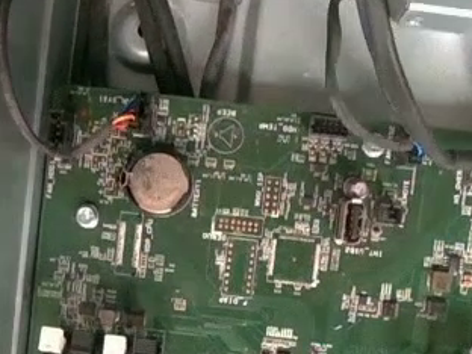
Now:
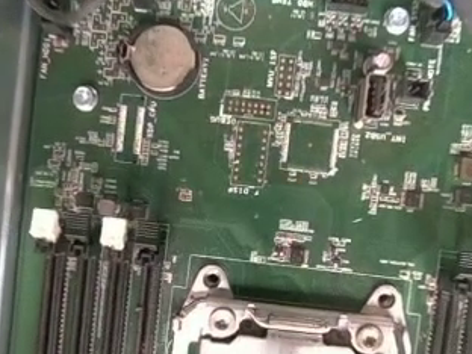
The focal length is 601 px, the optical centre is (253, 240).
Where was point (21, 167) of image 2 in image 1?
[29, 279]
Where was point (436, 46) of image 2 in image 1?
[410, 168]
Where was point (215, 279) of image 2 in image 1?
out of view
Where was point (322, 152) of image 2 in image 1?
[306, 265]
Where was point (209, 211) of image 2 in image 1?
[201, 319]
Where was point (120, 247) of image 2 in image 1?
out of view
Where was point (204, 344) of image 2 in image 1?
out of view
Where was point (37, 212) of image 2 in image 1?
[44, 330]
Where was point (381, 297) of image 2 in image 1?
out of view
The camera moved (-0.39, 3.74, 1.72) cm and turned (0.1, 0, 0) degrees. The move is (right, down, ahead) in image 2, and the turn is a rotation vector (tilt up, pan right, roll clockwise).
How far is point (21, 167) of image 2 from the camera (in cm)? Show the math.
Match in image 1: (29, 279)
Lens distortion: small
Corrected for the turn = (29, 279) rotated by (-0.1, 0, 0) degrees = (29, 280)
Shift in y = 280 − 167 = 113 px
Pixels from centre = 280 − 240 = 40 px
Depth = (focal length × move down − pixels from centre × move ahead) ÷ shift = (601 × 3.74 − 40 × 1.72) ÷ 113 = (2247.74 − 68.8) ÷ 113 = 2178.94 ÷ 113 = 19.3 cm
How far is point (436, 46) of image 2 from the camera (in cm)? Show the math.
Match in image 1: (410, 168)
Lens distortion: small
Corrected for the turn = (410, 168) rotated by (-0.1, 0, 0) degrees = (410, 169)
Shift in y = 169 − 46 = 123 px
Pixels from centre = 169 − 240 = -71 px
Depth = (focal length × move down − pixels from centre × move ahead) ÷ shift = (601 × 3.74 − (-71) × 1.72) ÷ 123 = (2247.74 − (-122.12)) ÷ 123 = 2369.86 ÷ 123 = 19.3 cm
